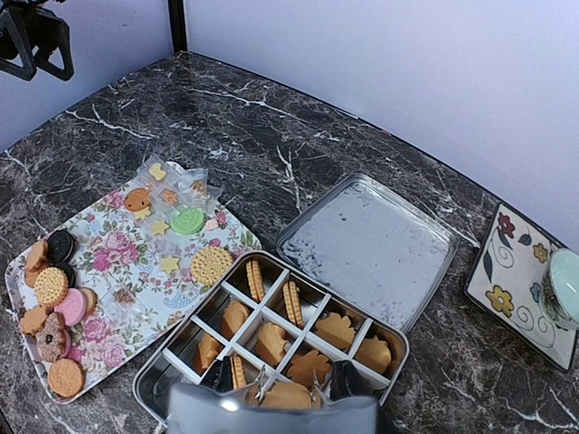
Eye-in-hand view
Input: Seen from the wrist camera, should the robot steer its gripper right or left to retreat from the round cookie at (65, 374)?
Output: right
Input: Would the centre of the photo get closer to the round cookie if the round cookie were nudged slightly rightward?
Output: yes
